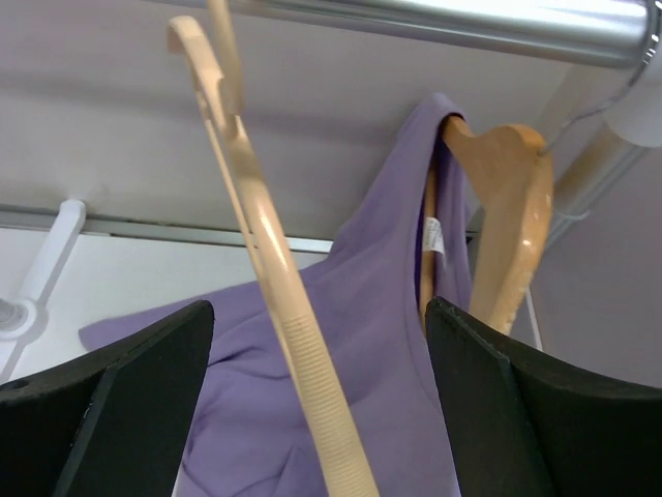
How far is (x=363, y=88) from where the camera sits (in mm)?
420

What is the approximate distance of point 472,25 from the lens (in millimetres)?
119

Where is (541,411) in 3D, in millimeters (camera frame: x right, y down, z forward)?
(34, 26, 65)

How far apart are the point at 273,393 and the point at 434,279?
31.2cm

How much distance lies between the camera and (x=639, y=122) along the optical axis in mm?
136

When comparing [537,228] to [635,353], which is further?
[635,353]

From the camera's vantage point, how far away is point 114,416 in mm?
81

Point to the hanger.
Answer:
[271,270]

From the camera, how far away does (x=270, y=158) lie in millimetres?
516

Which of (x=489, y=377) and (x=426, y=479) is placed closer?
(x=489, y=377)

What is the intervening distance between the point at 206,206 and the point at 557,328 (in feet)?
1.59

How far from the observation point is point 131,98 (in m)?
0.44

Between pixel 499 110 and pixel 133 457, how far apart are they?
44.7cm

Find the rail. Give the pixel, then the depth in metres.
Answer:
(445, 22), 0.119 metres

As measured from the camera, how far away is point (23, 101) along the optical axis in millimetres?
450

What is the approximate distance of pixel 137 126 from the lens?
476 mm

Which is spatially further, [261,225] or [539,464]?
[261,225]

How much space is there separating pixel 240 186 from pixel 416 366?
0.485ft

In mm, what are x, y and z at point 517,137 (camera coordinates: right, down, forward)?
(87, -54, 192)
